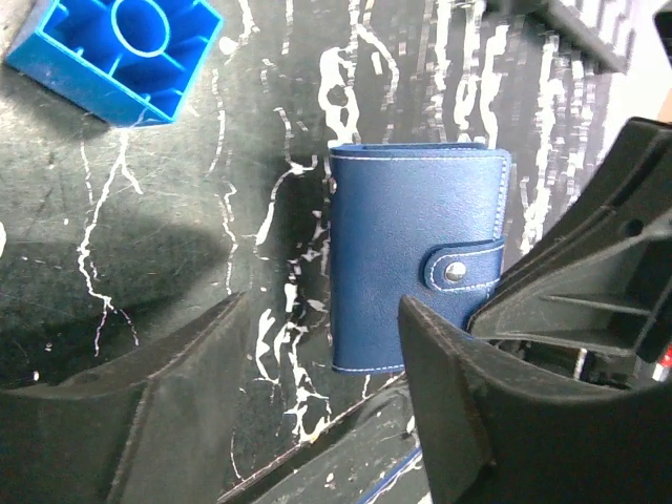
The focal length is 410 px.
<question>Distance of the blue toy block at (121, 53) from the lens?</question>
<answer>9.6 cm.</answer>
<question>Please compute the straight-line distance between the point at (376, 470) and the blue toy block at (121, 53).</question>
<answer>29.9 cm.</answer>
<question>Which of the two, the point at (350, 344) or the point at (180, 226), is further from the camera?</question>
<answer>The point at (350, 344).</answer>
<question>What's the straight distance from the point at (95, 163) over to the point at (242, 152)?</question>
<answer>5.6 cm.</answer>
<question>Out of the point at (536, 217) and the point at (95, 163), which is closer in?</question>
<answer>The point at (95, 163).</answer>
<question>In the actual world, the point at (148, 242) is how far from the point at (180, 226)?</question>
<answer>1.3 cm.</answer>
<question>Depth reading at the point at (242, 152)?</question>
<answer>16.8 cm.</answer>
